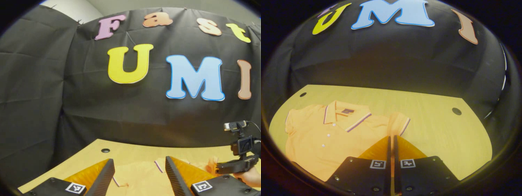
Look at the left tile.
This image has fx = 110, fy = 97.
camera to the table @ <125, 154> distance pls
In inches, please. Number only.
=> 23.4
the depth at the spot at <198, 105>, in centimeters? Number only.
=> 61.9
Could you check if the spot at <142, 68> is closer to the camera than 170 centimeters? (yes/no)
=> yes
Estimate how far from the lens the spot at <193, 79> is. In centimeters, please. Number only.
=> 63.5
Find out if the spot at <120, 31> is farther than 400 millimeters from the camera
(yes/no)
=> yes
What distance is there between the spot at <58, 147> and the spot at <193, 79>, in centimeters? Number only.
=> 142.7
